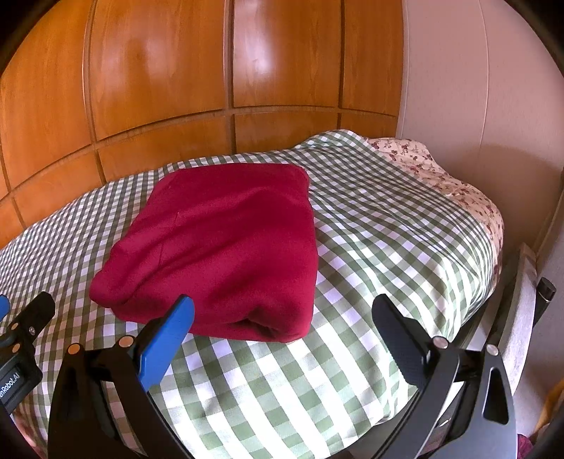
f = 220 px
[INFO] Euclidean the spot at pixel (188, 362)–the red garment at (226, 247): 10.5 cm
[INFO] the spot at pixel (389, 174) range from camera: 49.7 cm
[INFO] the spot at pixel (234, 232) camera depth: 18.5 cm
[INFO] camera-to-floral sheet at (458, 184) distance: 47.9 cm
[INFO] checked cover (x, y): (388, 247)
